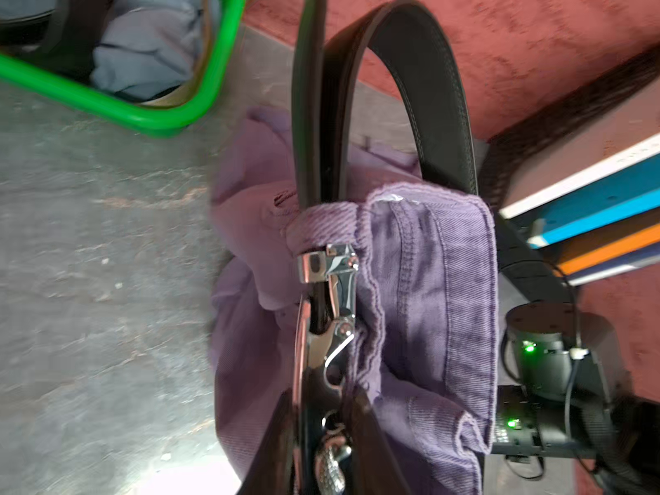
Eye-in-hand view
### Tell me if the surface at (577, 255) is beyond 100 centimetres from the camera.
No.

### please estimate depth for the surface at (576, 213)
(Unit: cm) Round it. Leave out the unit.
46

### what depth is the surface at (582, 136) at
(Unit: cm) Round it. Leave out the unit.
43

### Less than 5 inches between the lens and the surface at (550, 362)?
No.

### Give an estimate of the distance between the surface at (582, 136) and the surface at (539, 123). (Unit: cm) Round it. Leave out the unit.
14

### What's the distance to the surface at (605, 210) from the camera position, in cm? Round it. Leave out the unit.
42

